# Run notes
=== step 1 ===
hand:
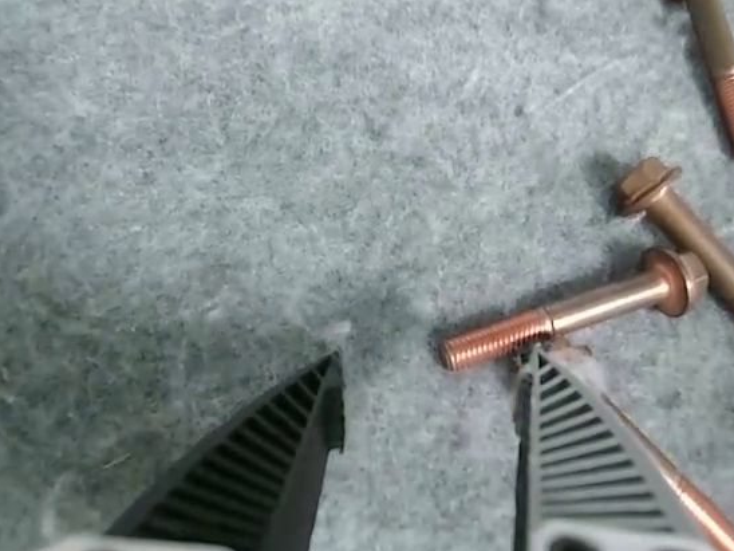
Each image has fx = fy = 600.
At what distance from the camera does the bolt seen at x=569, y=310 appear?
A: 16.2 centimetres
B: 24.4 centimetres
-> A
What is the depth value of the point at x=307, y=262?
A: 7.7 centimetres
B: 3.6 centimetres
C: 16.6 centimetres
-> C
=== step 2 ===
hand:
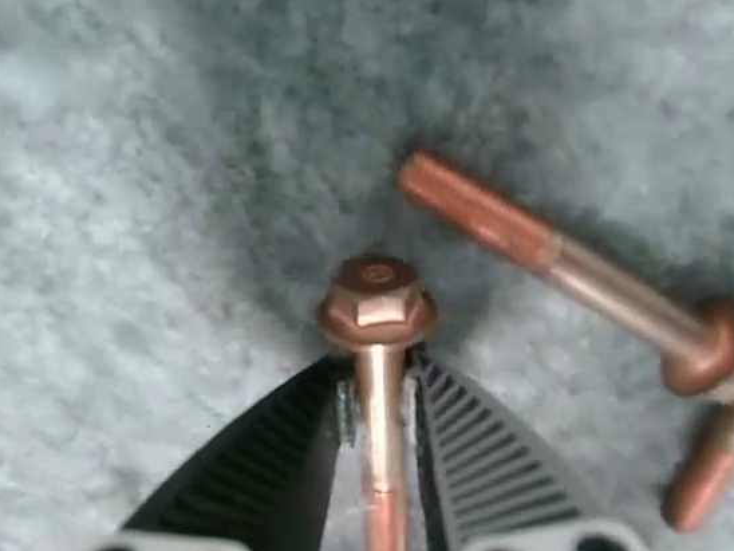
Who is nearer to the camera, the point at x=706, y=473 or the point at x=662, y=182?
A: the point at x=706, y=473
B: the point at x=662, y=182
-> B
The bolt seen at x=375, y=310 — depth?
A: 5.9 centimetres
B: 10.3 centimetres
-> B
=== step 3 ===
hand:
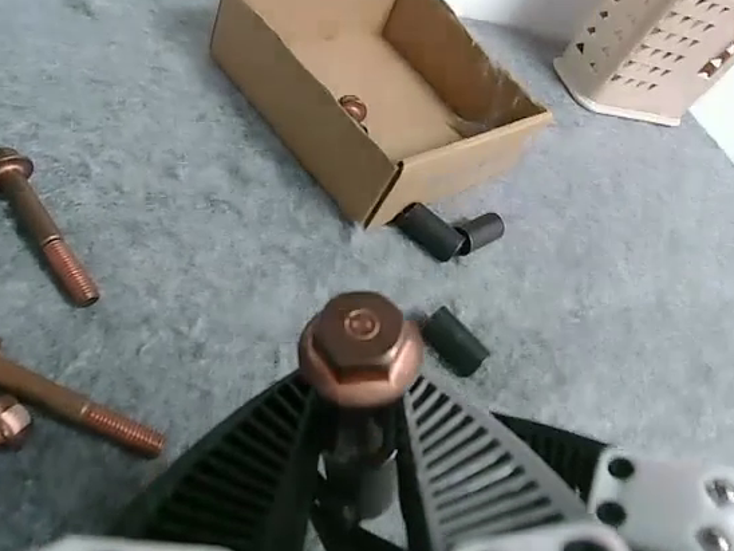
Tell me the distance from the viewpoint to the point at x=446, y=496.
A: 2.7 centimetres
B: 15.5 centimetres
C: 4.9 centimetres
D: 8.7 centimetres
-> D
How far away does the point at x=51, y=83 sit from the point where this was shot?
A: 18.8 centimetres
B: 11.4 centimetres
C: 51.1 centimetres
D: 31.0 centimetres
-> D
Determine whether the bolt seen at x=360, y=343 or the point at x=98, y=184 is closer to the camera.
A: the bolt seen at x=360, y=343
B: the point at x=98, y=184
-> A
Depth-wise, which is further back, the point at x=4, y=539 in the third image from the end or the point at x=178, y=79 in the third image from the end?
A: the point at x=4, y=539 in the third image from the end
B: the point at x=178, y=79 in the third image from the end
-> B
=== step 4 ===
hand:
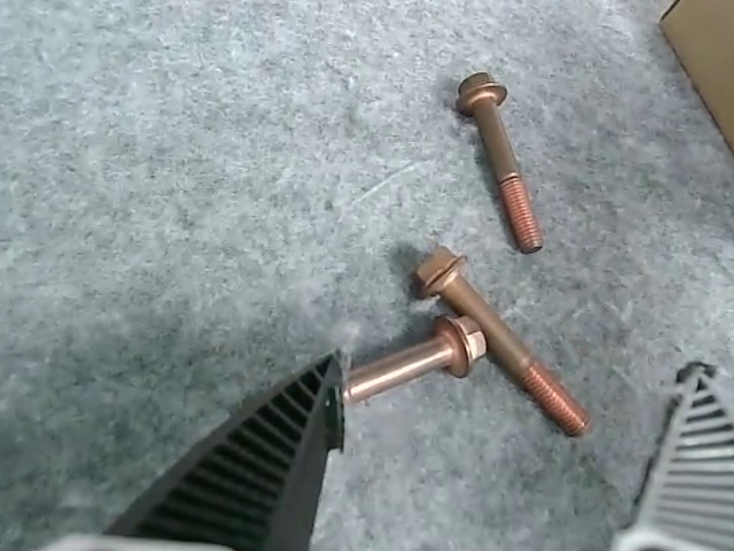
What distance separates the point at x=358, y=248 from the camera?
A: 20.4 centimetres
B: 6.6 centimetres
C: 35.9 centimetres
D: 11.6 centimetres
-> A
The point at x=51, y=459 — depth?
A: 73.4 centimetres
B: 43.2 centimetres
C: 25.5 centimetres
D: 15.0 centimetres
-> D
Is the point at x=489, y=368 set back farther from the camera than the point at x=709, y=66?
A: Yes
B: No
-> B
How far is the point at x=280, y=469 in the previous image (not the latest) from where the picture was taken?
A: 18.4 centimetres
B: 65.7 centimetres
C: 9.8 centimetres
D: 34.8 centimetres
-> C
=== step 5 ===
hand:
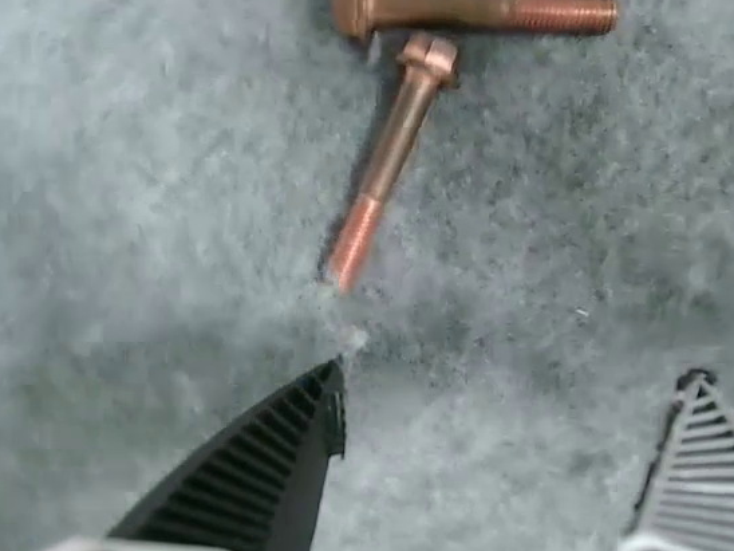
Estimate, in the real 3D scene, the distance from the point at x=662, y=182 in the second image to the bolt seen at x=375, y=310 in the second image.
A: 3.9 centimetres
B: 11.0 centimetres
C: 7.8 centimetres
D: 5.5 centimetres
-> D
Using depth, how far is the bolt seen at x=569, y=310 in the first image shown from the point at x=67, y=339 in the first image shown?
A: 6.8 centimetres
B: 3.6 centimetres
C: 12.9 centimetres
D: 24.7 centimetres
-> C
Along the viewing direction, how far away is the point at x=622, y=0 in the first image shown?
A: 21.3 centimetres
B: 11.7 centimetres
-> A
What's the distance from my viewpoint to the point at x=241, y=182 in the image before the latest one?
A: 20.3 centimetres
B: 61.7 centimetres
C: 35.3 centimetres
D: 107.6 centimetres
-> A
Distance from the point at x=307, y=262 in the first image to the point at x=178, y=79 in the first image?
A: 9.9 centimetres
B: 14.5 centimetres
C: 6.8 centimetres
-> C
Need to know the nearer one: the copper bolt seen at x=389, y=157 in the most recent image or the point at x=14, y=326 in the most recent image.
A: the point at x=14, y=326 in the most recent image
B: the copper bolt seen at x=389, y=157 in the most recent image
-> B
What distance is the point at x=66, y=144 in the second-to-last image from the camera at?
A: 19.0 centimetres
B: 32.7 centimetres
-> A
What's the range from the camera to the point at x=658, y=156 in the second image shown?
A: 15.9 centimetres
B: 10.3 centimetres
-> B
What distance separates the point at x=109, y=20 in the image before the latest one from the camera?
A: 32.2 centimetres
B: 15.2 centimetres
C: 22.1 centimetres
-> C
